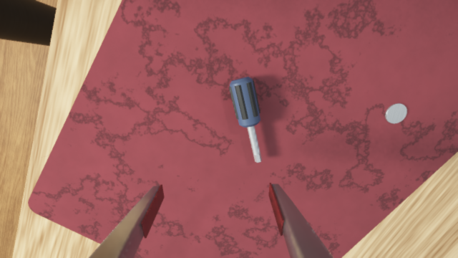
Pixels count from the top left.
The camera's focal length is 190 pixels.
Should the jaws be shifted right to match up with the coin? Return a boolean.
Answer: true
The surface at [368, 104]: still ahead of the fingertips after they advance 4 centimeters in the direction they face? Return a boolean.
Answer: true
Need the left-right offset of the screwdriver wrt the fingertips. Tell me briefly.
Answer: Roughly 2.9 centimeters to the right for the screwdriver.
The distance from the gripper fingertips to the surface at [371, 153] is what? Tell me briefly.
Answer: My estimate: 20.9 centimeters.
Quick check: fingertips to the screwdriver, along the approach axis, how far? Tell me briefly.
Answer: About 7.1 centimeters along the axis.
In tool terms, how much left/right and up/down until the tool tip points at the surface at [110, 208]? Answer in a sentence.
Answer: Slide 14.7 centimeters to the left and 9.6 centimeters down.
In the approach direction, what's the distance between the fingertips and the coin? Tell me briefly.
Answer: Looks like 9.4 centimeters.
